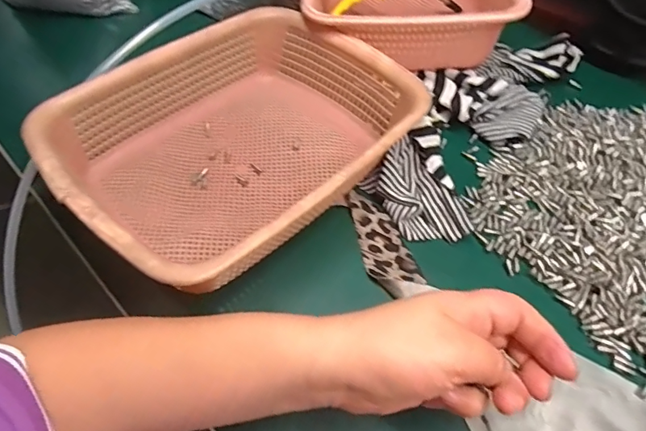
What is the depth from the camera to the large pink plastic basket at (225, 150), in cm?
39.7
